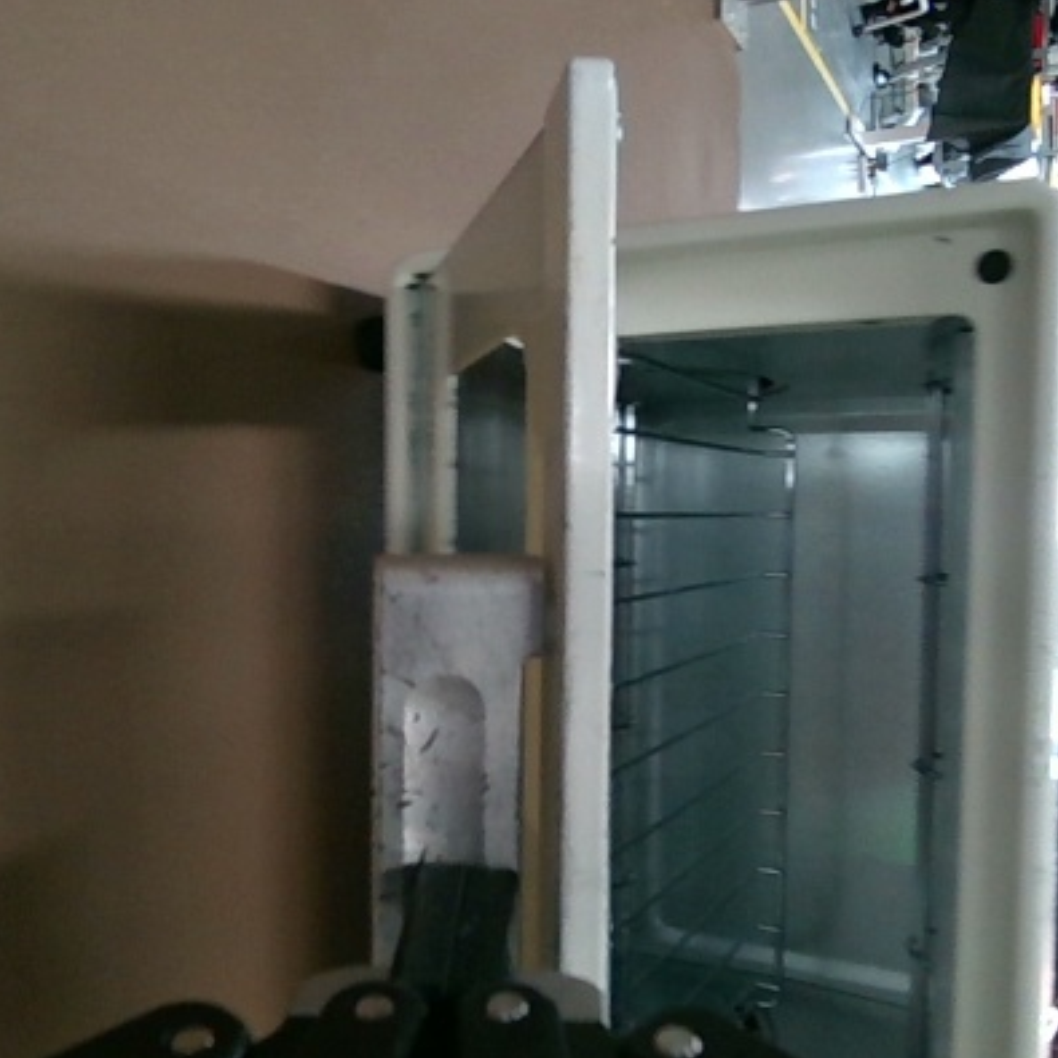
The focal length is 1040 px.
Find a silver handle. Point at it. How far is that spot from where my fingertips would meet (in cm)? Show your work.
Where the fingertips would meet: at (480, 908), depth ≈ 15.5 cm
Silver handle: at (454, 687), depth ≈ 15.9 cm
Forward = object depth - fingertip depth = 15.9 - 15.5 = 0.4 cm
Right of the fingertips ≈ -0.4 cm
Down from the fingertips ≈ -3.3 cm
Straight-line distance = sqrt(forward^2 + right^2 + down^2) = sqrt(0.4^2 + (-0.4)^2 + (-3.3)^2) = 3.3 cm
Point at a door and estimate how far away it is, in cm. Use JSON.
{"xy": [585, 389], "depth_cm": 15.0}
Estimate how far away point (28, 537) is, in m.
0.231
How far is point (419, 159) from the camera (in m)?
0.366
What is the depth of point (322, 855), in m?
0.328
